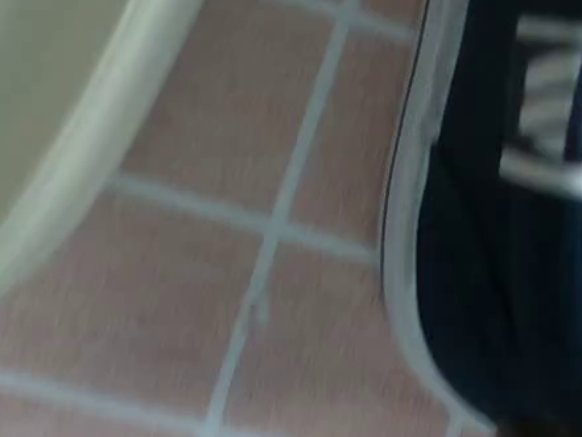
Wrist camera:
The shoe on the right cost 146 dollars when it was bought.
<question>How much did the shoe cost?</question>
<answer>146 dollars</answer>
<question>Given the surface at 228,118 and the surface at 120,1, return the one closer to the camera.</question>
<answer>The surface at 120,1.</answer>
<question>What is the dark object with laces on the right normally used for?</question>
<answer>It is worn on a foot to protect it while walking.</answer>
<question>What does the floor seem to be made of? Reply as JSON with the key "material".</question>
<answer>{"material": "ceramic tile"}</answer>
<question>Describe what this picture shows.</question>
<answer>A blurry view of a tiled floor with pale grout lines, a rounded cream-coloured object on the left and a dark shoe with a light sole edge on the right.</answer>
